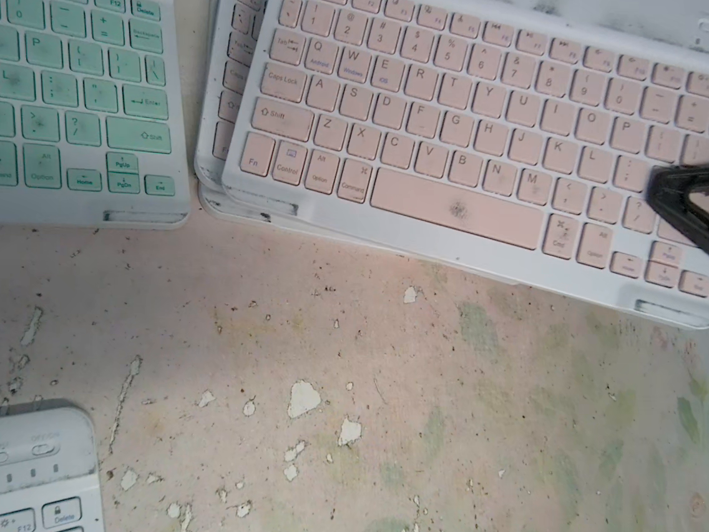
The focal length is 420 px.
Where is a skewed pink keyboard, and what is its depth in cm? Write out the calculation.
Location: (495, 131)
Endpoints: (474, 234), (527, 30)
Apparent size = sqrt((527 - 474)**2 + (234 - 30)**2) = 211 px
Physical size ~ 10.2 cm
Distance = focal length * physical size / apparent size = 420 * 10.2 / 211 = 20.3 cm
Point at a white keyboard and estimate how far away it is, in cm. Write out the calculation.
Location: (458, 126)
Endpoints: (253, 54), (706, 162)
Apparent size = sqrt((706 - 253)**2 + (162 - 54)**2) = 466 px
Physical size ~ 22.4 cm
Distance = focal length * physical size / apparent size = 420 * 22.4 / 466 = 20.2 cm
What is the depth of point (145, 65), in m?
0.215
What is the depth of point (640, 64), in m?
0.207
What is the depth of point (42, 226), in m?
0.189
